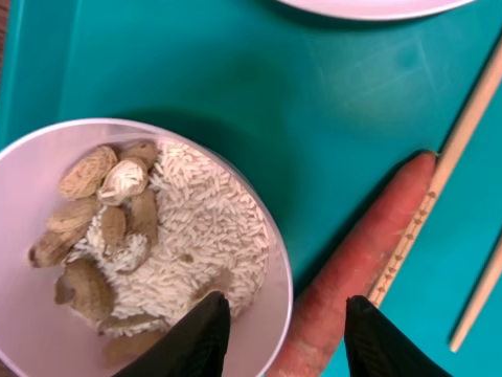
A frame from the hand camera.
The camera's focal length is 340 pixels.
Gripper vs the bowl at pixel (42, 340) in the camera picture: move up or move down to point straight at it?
As shown by the wrist cam, the gripper reaches the bowl at pixel (42, 340) in aim by moving down.

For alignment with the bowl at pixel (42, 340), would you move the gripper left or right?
For alignment with the bowl at pixel (42, 340), the direction of travel is left.

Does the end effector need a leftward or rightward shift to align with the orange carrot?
To reach the orange carrot, the hand has to go right.

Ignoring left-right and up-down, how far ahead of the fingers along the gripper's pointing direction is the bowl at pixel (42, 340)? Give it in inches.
Along the tool axis, the bowl at pixel (42, 340) sits beyond the tool tip by 1.0 inches.

